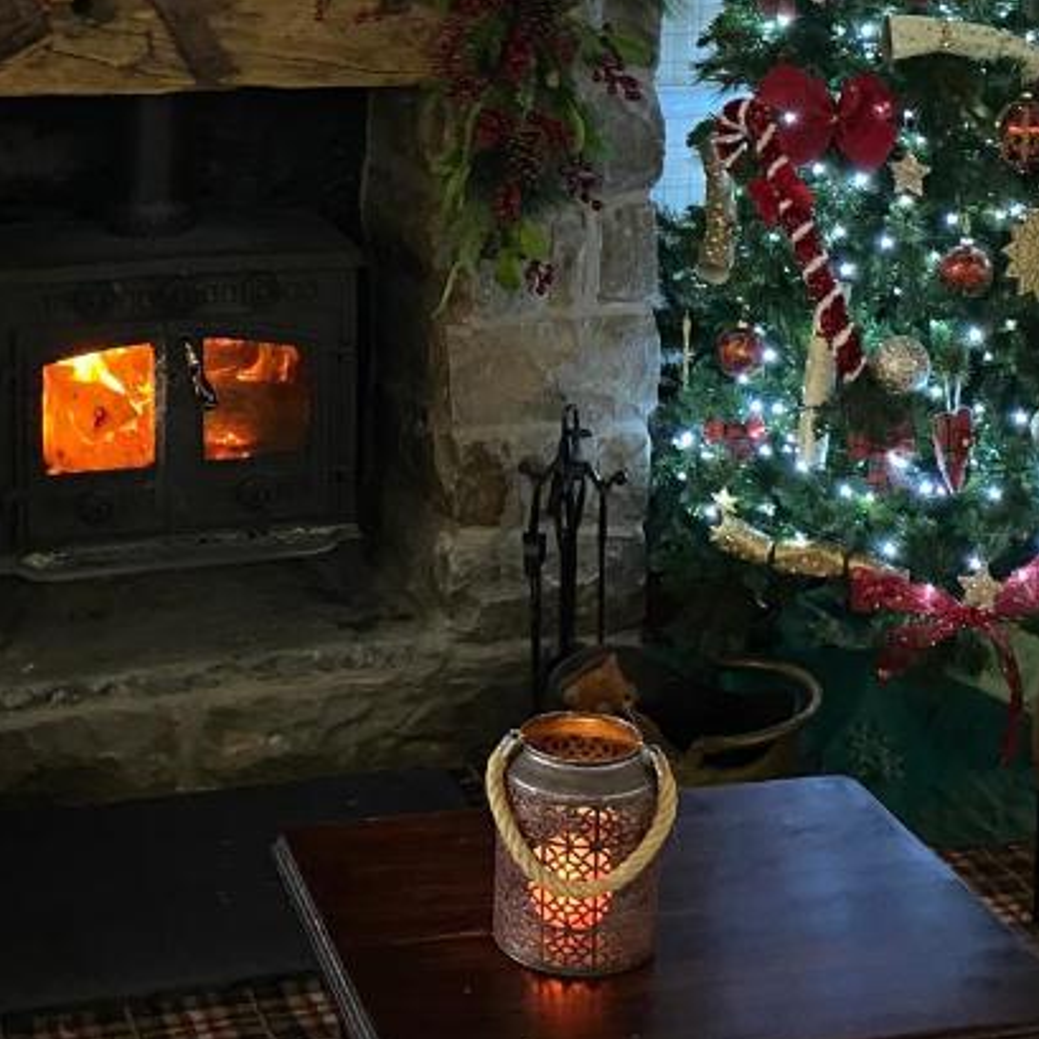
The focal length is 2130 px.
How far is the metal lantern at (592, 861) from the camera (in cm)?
213.5
